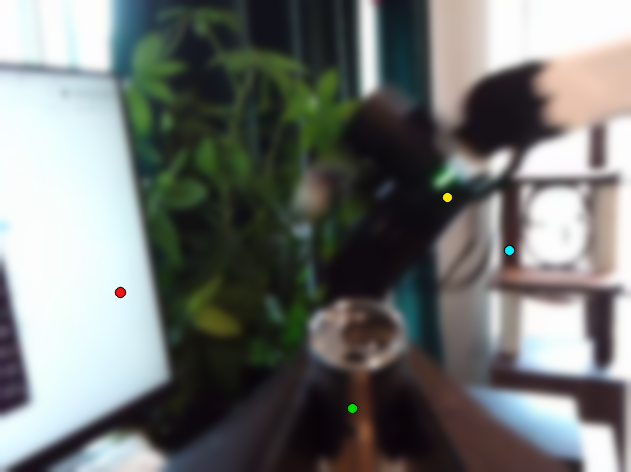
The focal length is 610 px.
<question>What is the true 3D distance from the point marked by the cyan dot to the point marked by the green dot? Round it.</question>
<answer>Approximately 87 inches.</answer>
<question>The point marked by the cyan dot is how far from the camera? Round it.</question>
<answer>86 inches.</answer>
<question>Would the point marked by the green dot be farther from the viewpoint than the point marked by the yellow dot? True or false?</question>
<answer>False.</answer>
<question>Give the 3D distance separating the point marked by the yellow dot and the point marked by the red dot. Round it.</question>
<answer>~13 inches</answer>
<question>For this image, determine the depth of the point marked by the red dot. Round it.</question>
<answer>About 23 inches from the camera.</answer>
